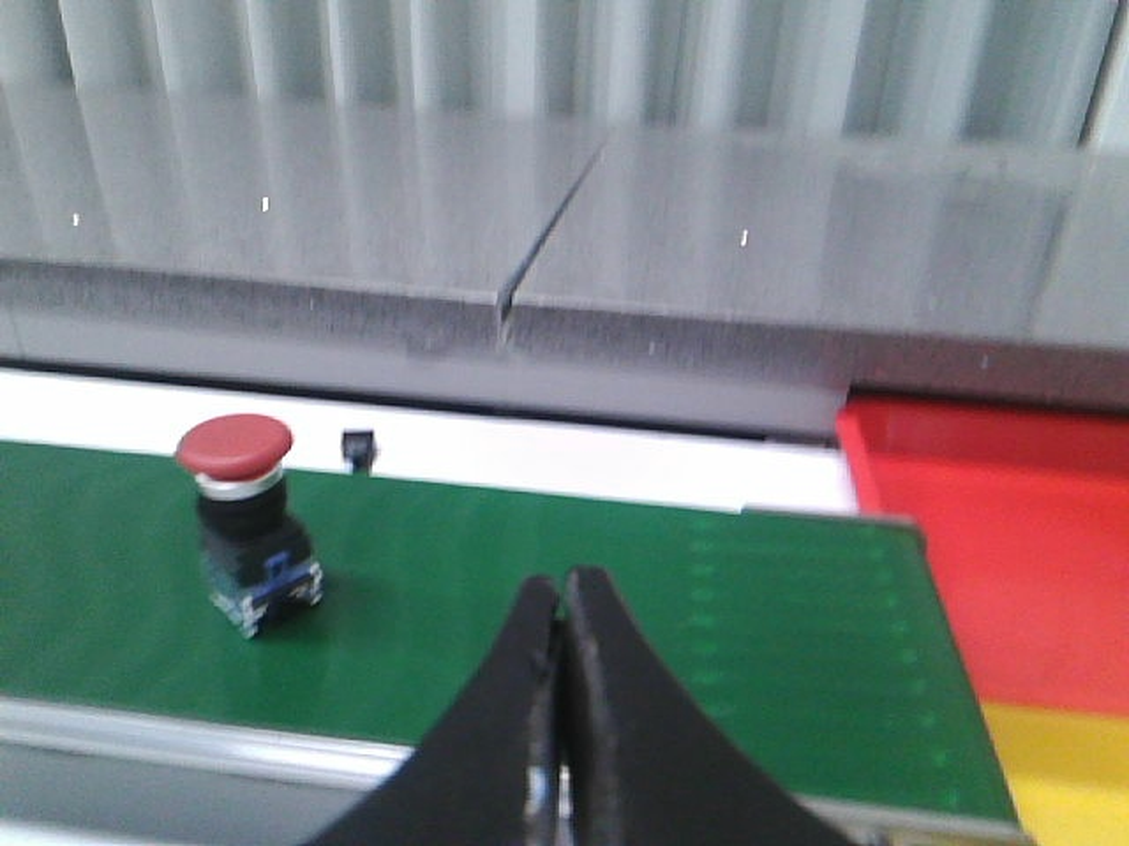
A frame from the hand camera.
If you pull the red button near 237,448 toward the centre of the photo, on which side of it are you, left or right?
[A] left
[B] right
[B] right
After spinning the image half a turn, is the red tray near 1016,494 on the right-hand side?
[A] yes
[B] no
[B] no
